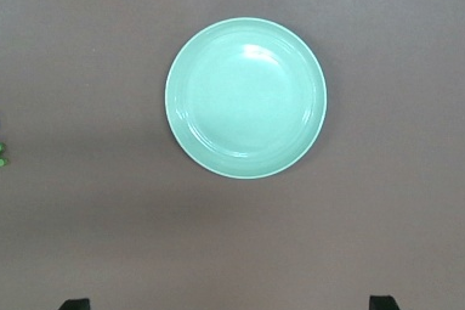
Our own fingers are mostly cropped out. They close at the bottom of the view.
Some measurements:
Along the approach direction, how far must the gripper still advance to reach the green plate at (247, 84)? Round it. 17 in
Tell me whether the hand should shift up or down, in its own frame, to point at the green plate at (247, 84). up
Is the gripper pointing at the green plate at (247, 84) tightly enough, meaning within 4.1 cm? no
